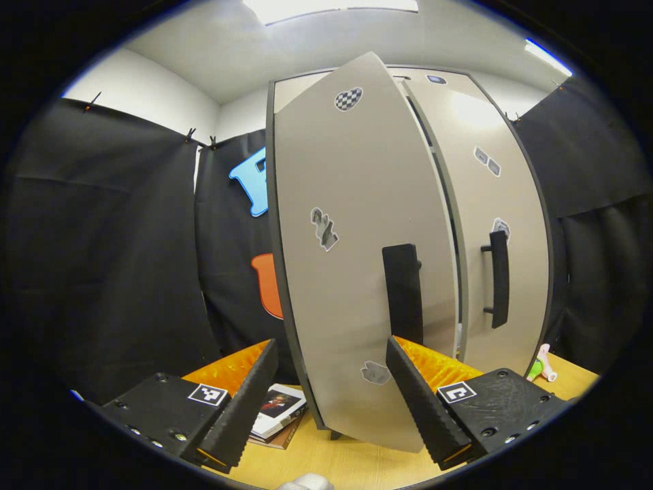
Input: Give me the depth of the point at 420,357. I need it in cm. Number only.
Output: 10.5
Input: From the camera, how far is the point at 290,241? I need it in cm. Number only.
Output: 30.6
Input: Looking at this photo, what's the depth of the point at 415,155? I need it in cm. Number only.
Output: 18.5
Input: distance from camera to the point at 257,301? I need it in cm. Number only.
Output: 80.1
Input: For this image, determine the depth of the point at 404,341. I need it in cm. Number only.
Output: 13.1
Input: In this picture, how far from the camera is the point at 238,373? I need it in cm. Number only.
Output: 8.9
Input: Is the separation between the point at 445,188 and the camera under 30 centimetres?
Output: Yes.
